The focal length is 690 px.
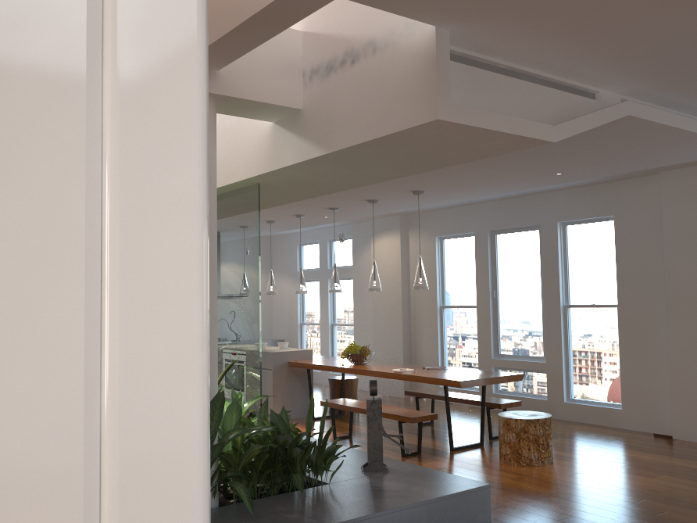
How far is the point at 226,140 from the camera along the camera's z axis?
16.1 ft

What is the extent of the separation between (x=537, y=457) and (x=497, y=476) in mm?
521

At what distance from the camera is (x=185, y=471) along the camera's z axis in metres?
0.19

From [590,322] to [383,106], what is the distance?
541cm

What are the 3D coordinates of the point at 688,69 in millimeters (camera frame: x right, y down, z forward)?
(1921, -1083, 3936)

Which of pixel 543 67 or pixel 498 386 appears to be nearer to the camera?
pixel 543 67

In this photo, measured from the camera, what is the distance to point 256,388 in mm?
4771

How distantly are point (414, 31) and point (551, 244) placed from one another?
553 centimetres

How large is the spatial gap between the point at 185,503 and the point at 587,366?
840 cm

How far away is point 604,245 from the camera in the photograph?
7932mm

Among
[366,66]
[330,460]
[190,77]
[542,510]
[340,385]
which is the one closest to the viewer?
[190,77]

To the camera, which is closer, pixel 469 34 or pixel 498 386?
pixel 469 34

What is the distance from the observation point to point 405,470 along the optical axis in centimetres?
436

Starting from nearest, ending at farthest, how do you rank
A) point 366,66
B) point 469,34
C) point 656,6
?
point 656,6 < point 469,34 < point 366,66

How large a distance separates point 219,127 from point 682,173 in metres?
4.73

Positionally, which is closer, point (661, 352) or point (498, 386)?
point (661, 352)

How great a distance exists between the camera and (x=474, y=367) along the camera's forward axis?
9405mm

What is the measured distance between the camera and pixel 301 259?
12.8 m

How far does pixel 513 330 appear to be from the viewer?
8.89 metres

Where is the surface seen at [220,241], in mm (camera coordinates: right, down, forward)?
(-970, -154, 5249)

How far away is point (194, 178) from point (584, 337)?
27.6 ft

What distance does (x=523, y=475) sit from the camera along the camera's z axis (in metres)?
5.65

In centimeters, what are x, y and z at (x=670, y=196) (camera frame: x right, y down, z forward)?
(327, -66, 708)
